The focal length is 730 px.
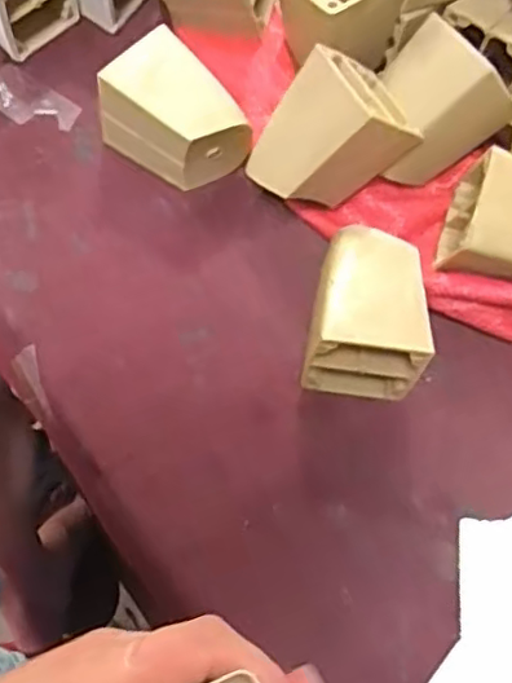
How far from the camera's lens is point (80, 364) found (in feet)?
1.28

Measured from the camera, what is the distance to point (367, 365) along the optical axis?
1.232 feet

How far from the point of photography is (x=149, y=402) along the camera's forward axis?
1.263 feet

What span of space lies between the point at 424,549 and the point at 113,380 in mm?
181

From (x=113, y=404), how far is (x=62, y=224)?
116 mm

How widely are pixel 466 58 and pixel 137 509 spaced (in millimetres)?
287

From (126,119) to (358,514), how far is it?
25.0cm

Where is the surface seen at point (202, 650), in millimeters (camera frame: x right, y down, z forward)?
(-16, 90, 209)

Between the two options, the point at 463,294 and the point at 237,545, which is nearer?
the point at 237,545

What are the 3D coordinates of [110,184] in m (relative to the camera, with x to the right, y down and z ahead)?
(-0.088, -0.094, 0.440)

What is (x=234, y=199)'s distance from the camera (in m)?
0.45

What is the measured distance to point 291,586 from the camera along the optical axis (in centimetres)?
35.4

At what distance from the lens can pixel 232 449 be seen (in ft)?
1.25

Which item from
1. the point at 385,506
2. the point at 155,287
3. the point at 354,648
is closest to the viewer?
the point at 354,648

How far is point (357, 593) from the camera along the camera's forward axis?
35.4cm

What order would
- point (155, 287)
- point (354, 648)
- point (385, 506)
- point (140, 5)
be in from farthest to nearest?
point (140, 5) > point (155, 287) > point (385, 506) > point (354, 648)

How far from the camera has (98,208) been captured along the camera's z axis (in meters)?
0.43

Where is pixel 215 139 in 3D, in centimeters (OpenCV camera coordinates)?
(-2.3, -11.2, 41.4)

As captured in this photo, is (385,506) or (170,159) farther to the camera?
(170,159)

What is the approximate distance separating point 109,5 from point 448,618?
0.41 metres

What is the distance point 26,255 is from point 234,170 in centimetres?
13.4

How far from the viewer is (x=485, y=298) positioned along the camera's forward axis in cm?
39.8
